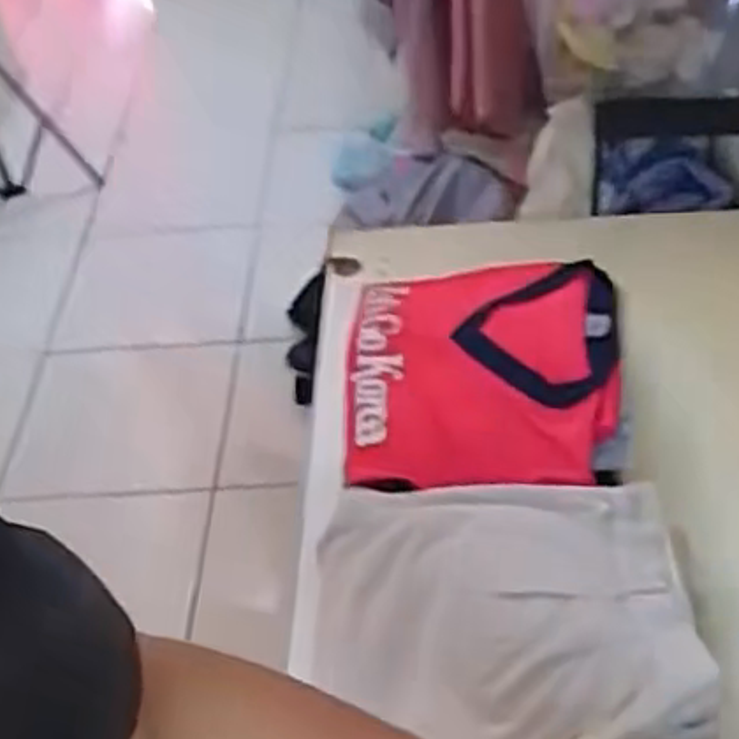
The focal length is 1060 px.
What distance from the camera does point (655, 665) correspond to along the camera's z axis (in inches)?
27.72

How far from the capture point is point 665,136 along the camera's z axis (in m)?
1.270

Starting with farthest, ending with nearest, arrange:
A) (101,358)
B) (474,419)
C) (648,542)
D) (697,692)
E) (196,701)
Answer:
(101,358) → (474,419) → (648,542) → (697,692) → (196,701)

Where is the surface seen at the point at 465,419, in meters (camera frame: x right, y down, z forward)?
(0.083, 0.044, 0.914)

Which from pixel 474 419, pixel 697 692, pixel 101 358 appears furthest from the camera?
pixel 101 358

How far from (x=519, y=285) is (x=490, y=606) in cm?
36.8

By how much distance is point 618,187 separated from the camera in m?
1.406

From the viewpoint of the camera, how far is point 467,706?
0.731 metres

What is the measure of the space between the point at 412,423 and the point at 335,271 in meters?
0.361

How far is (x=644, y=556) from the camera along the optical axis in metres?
0.767

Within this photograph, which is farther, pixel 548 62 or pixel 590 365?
pixel 548 62

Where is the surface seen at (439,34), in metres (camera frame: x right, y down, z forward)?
(0.167, -0.753, 2.538)

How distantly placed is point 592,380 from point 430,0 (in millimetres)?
1816

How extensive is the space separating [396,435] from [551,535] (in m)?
0.190

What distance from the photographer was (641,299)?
1101mm

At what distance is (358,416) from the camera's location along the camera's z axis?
3.096 feet

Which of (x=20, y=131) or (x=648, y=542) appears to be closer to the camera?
(x=648, y=542)

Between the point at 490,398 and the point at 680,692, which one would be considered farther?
the point at 490,398

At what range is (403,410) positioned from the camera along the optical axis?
0.944 metres

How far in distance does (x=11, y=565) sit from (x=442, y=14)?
2.283 metres

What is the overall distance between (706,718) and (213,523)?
1493 millimetres

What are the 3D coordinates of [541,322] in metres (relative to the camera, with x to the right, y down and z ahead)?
(0.157, -0.042, 0.973)
